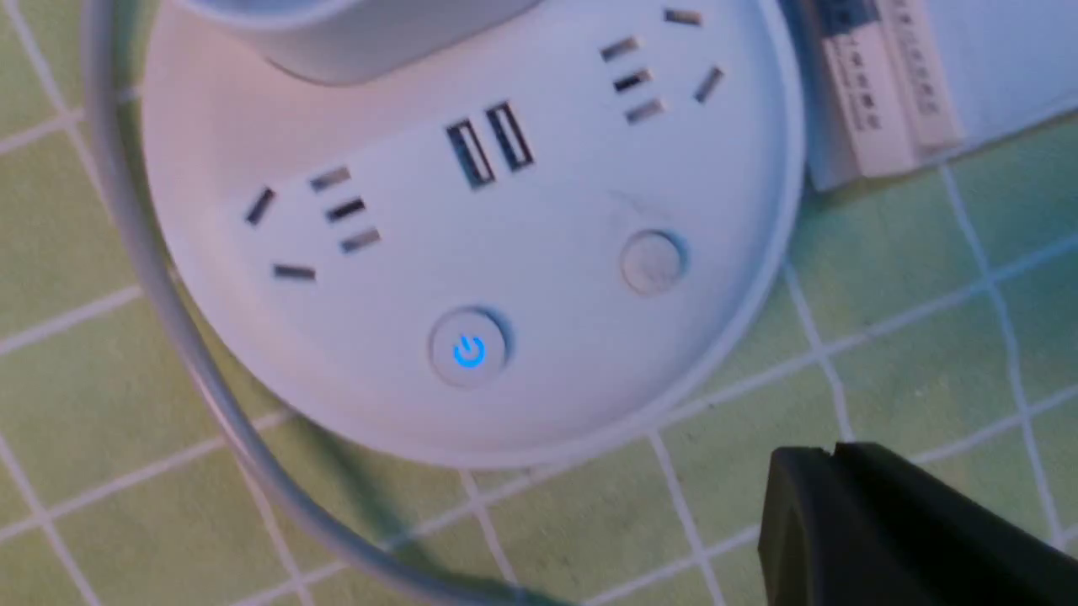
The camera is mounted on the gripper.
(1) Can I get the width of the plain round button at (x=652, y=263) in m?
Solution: approximately 0.013 m
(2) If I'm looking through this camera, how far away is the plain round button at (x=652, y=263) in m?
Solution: approximately 0.158 m
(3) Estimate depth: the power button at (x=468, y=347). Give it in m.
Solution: approximately 0.155 m
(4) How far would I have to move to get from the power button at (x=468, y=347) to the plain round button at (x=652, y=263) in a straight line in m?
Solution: approximately 0.042 m
